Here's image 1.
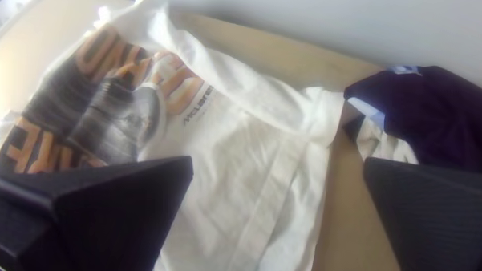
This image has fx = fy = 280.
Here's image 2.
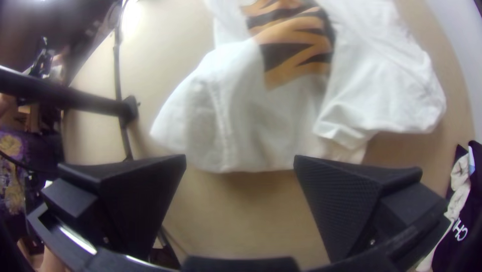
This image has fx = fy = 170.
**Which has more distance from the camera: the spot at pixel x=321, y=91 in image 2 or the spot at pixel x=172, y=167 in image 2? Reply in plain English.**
The spot at pixel x=321, y=91 in image 2 is more distant.

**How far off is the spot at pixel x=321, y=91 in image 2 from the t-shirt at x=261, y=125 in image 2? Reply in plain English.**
Just about 86 millimetres.

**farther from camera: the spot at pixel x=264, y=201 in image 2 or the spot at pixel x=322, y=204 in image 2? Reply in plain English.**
The spot at pixel x=264, y=201 in image 2 is further away.

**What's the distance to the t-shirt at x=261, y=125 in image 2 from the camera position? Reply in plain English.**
Estimated at 177 millimetres.

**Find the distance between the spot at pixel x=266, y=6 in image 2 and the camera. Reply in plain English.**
The spot at pixel x=266, y=6 in image 2 sits about 232 millimetres away.

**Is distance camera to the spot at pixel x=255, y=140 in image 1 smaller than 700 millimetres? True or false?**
True.

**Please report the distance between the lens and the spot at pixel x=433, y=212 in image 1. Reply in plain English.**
It's 59 millimetres away.

